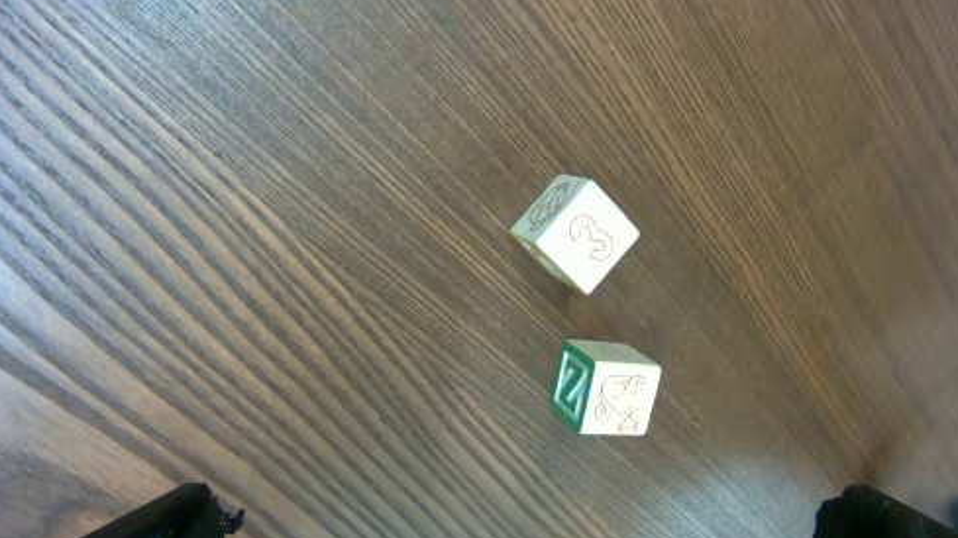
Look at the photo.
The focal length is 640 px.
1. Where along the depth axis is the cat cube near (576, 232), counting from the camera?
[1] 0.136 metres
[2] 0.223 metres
[2]
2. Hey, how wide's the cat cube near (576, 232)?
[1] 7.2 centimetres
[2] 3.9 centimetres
[2]
